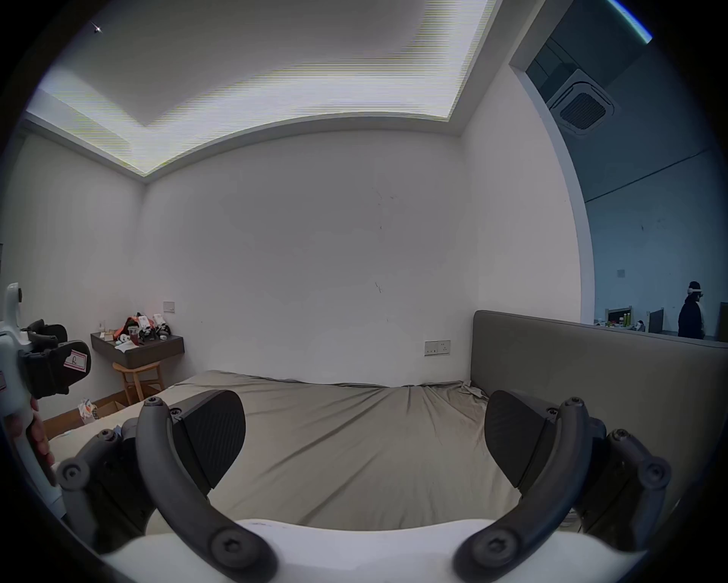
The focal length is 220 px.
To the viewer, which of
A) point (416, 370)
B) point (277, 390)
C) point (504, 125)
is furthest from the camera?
point (416, 370)

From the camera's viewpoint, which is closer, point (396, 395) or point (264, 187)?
point (396, 395)

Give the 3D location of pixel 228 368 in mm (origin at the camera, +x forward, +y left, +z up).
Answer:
(1371, 1027, -579)

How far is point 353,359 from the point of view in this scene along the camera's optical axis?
53.22 inches

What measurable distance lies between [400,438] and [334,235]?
1.193m

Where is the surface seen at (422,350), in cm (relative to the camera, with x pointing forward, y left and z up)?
(134.3, -38.6, -38.0)

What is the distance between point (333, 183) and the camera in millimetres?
1355

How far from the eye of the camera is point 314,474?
0.549 m

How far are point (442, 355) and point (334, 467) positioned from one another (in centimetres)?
99.3

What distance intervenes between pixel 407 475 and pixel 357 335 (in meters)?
0.894

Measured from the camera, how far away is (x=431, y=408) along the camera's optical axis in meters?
1.003

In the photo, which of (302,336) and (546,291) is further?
(302,336)

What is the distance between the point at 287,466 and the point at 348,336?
869 millimetres

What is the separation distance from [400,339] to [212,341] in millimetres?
1400

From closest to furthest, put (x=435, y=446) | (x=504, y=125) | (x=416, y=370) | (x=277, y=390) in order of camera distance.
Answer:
(x=435, y=446), (x=504, y=125), (x=277, y=390), (x=416, y=370)

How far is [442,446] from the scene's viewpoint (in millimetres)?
683

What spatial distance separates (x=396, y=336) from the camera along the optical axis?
1347mm

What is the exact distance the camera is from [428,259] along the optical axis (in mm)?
1345

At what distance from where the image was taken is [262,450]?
63.0cm

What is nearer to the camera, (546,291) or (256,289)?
(546,291)

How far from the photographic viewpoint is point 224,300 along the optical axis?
4.501ft

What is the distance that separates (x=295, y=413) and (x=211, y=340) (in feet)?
3.148

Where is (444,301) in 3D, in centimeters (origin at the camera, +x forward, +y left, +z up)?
(134.1, -52.8, -5.8)
